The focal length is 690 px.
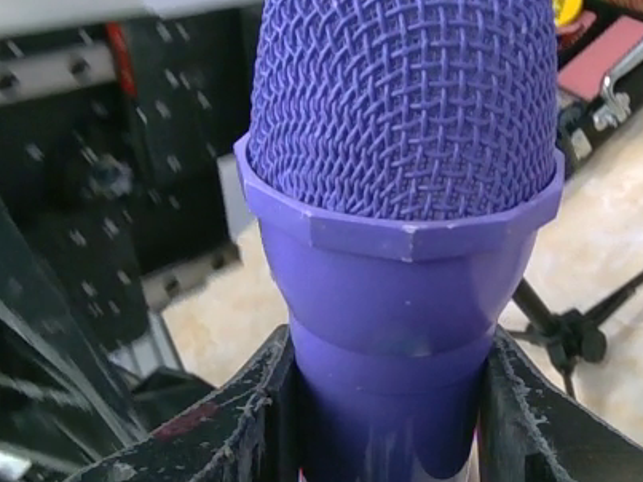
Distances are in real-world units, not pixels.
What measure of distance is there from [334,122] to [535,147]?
0.027 m

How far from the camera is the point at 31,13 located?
7.76 inches

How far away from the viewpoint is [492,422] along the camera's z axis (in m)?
0.103

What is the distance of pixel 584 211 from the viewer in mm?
527

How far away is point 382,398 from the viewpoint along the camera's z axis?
10.4 centimetres

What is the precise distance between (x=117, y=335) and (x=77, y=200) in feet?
0.150

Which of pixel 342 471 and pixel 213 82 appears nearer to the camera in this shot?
pixel 342 471

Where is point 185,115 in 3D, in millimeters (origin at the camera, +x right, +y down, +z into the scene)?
(-42, -40, 226)

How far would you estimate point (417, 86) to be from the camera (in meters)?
0.082

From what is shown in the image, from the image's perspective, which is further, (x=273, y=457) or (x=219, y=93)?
(x=219, y=93)

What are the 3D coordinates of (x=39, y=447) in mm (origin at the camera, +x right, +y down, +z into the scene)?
(-73, 54, 192)

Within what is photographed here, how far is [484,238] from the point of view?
0.287ft

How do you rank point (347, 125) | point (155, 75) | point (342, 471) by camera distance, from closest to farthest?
point (347, 125) < point (342, 471) < point (155, 75)

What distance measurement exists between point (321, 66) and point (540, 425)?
0.053m

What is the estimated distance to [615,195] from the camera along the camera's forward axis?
0.518 m

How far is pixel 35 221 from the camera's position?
20.8cm

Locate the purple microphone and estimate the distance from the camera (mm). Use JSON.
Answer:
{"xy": [401, 94], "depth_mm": 82}

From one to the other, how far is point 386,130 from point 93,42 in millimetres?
150
